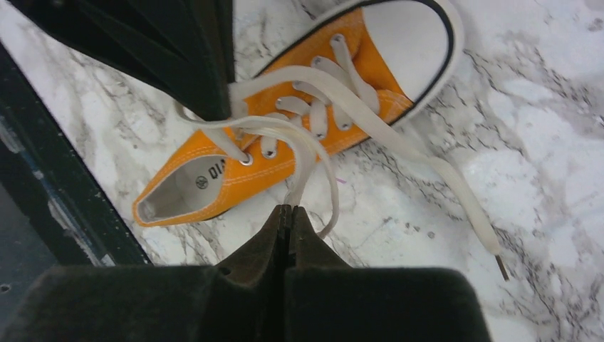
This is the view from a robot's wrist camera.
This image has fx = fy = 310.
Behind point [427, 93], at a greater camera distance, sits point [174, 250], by 13.9 cm.
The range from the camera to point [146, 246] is 33.1 cm.
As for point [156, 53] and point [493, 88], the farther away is point [493, 88].
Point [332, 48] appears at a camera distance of 18.7 cm.
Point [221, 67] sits 12.4 cm from the camera.
